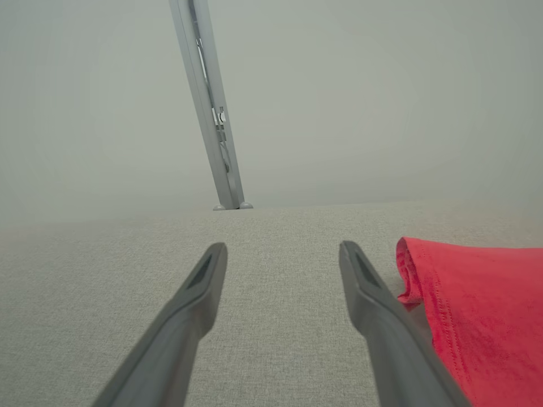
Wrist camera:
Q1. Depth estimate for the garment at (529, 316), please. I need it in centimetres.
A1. 18.3 cm

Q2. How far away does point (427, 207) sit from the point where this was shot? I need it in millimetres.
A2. 440 mm

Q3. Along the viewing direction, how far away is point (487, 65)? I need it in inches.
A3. 23.0 in

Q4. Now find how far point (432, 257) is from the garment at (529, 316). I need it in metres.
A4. 0.077 m

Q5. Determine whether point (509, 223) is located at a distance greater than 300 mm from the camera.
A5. yep

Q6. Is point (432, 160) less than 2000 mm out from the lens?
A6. yep

